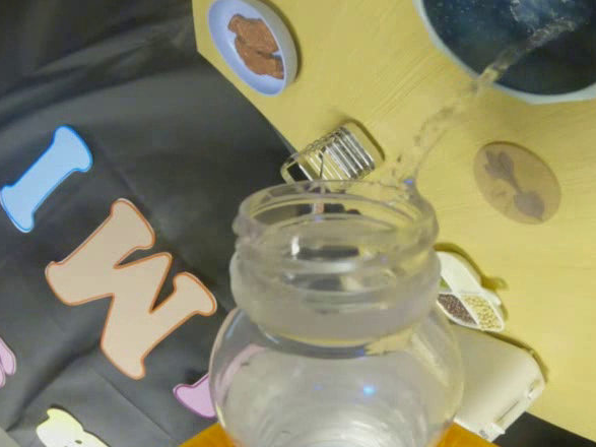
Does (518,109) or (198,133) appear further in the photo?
(198,133)

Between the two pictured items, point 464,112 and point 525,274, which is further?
point 525,274

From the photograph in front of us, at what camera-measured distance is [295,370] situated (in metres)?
0.068

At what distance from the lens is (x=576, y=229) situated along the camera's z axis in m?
0.207

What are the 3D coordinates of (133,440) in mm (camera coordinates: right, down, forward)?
(-455, 594, 598)

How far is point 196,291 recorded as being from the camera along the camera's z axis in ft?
2.211

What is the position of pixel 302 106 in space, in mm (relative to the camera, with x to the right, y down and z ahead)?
(1, -205, 478)

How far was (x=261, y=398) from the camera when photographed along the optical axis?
2.71 inches

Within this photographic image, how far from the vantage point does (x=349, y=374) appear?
0.214 ft

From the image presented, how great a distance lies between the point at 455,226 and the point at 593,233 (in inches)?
7.71

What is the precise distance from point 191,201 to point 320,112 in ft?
1.218

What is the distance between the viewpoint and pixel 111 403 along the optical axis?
0.604 meters

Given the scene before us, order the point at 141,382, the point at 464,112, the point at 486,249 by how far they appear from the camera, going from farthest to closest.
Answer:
1. the point at 141,382
2. the point at 486,249
3. the point at 464,112

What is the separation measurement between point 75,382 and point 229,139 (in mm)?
756

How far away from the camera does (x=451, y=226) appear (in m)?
0.391

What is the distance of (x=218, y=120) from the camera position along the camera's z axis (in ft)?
2.336

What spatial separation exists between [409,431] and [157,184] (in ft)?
2.366

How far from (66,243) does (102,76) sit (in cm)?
47.7

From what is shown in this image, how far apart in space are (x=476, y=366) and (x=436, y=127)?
360 mm

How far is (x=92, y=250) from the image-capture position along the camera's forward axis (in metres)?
0.642

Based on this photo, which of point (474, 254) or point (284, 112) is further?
point (284, 112)

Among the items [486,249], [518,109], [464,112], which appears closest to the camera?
[518,109]

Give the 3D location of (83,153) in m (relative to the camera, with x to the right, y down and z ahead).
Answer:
(-0.504, -0.212, 0.652)
